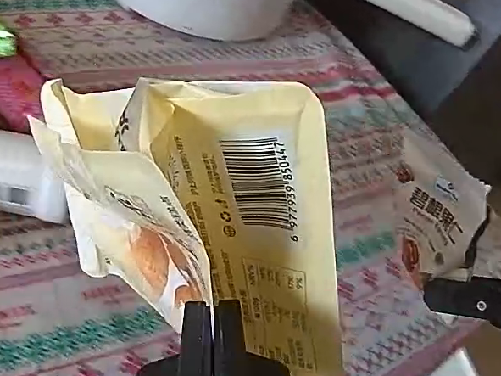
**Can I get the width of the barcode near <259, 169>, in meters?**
That'd be about 0.017 meters.

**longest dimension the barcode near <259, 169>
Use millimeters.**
Best guess, 25 millimeters.

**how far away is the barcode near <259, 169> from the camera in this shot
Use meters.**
Approximately 0.140 meters.

